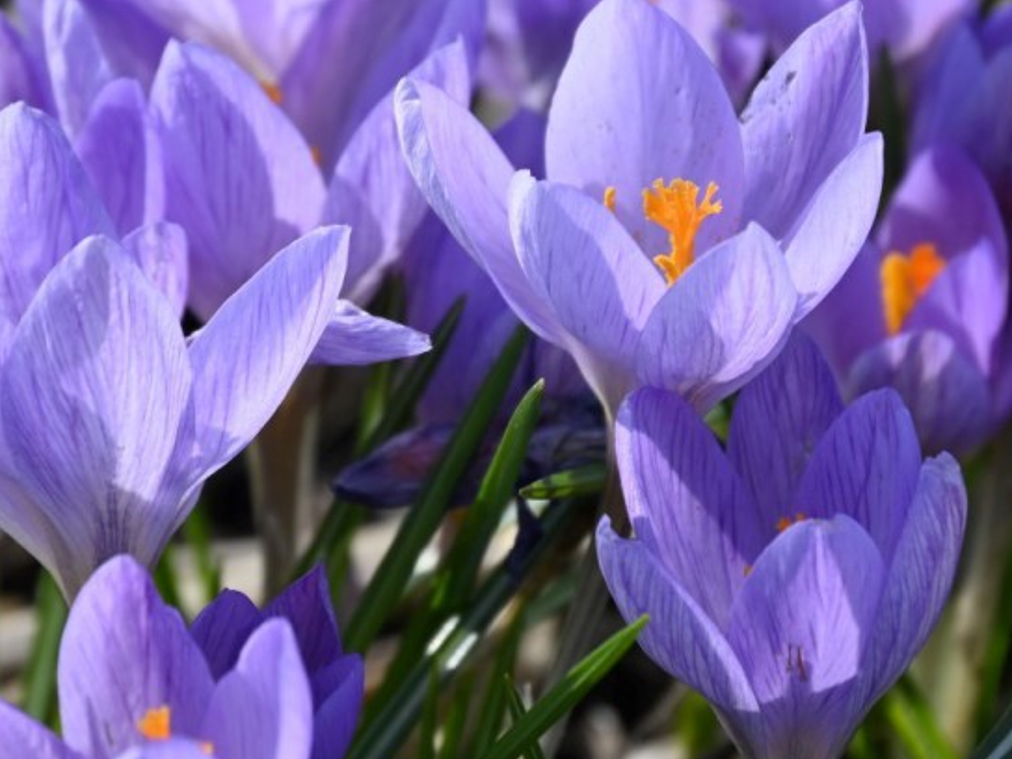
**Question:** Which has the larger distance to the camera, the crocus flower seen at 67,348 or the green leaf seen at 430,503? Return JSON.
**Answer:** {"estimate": "green leaf"}

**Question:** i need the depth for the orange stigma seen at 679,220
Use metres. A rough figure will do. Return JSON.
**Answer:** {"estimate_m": 0.36}

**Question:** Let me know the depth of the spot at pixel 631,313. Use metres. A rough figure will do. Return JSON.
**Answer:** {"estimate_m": 0.35}

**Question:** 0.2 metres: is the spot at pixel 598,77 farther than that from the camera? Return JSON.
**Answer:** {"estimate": true}

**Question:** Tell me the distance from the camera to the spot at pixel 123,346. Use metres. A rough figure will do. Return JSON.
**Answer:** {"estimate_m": 0.34}

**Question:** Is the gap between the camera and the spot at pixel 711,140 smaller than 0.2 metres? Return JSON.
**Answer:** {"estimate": false}

